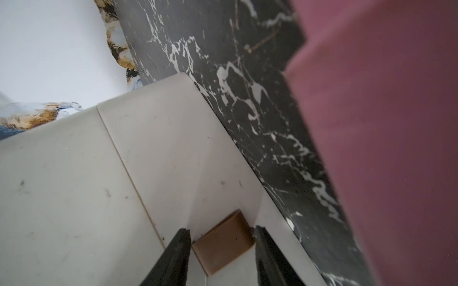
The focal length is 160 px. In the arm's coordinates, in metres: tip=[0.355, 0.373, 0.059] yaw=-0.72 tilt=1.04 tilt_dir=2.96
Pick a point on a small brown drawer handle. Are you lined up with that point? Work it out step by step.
Small brown drawer handle: at (223, 243)
Going straight down, the gripper lands at: (277, 192)
Offset right in the image ≈ 0.002 m
Offset up in the image ≈ -0.009 m
Image right, in the arm's axes = (cos(yaw), sin(yaw)) = (cos(-0.72), sin(-0.72)) = (0.752, -0.659)
Image up, in the arm's axes = (-sin(yaw), cos(yaw)) = (0.659, 0.752)
Move = offset right × image right + offset up × image up = 0.002 × (0.752, -0.659) + (-0.009) × (0.659, 0.752) = (-0.004, -0.008) m
New position = tip + move = (0.355, 0.373) + (-0.004, -0.008) = (0.351, 0.365) m
Length of the move = √((-0.004)² + (-0.008)²) = 0.009 m
Lined up (within 0.02 m)? 0.009 < 0.02, so yes
